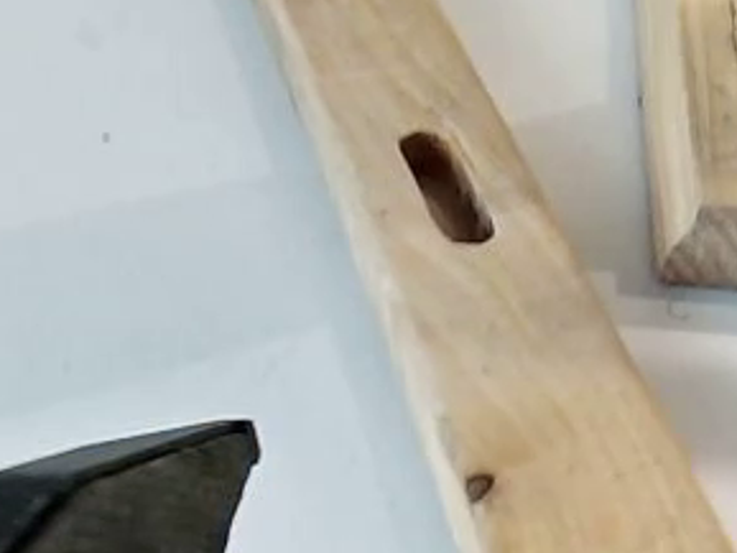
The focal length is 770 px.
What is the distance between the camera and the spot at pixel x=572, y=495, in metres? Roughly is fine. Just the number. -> 0.12
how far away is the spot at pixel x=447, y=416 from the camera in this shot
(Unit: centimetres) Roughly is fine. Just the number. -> 13
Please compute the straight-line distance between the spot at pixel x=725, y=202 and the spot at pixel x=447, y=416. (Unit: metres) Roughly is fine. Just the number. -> 0.07
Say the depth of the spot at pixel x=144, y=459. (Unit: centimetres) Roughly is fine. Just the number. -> 8
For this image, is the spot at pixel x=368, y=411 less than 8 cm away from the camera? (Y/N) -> N.
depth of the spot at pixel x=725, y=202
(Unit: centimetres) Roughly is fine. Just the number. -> 15
